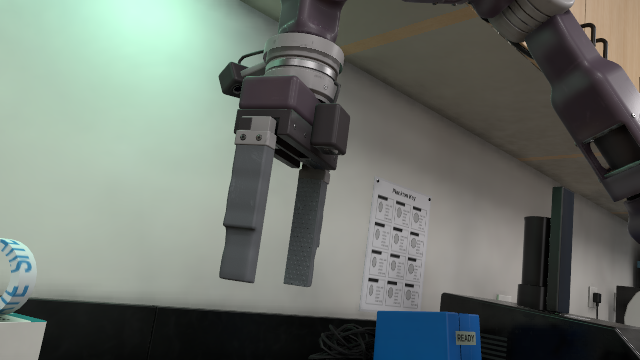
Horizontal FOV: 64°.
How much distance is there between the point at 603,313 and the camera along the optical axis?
218.3 centimetres

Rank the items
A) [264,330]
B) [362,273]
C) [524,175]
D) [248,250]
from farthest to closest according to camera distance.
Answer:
1. [524,175]
2. [362,273]
3. [264,330]
4. [248,250]

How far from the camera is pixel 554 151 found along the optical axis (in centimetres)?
152.0

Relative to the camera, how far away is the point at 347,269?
1.076m

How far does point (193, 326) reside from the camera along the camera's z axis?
0.794 metres

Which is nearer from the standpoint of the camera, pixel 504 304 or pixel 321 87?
pixel 321 87

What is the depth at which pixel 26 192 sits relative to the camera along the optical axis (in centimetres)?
65.9

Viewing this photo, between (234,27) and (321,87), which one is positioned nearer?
(321,87)

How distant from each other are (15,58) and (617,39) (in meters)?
1.359

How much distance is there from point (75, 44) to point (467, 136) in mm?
1060

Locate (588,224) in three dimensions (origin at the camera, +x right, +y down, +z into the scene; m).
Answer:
(1.108, 0.184, 2.099)

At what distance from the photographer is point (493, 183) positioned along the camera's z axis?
154.2cm

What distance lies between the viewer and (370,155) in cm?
114.4

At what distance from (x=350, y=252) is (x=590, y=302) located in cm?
145.2

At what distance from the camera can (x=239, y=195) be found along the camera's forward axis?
360mm

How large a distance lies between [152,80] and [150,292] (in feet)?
1.065

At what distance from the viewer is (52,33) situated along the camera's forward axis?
689 millimetres

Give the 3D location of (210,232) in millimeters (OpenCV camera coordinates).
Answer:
(-182, 87, 848)

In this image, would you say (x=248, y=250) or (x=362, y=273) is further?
(x=362, y=273)

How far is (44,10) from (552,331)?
3.235 ft

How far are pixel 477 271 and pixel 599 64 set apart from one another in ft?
3.363

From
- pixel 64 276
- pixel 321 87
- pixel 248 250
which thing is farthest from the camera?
pixel 64 276

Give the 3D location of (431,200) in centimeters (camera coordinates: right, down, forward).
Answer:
(28.6, 5.3, 130.6)
